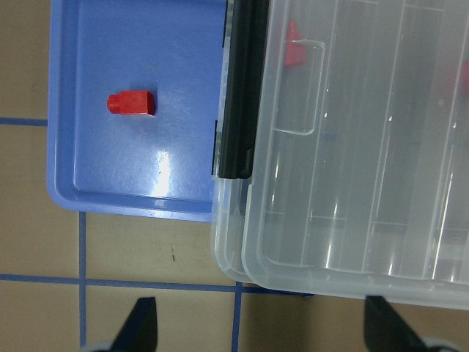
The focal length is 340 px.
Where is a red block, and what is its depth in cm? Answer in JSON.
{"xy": [132, 103], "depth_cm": 45.7}
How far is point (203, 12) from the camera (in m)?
0.46
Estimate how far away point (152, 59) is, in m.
0.47
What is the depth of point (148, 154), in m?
0.49
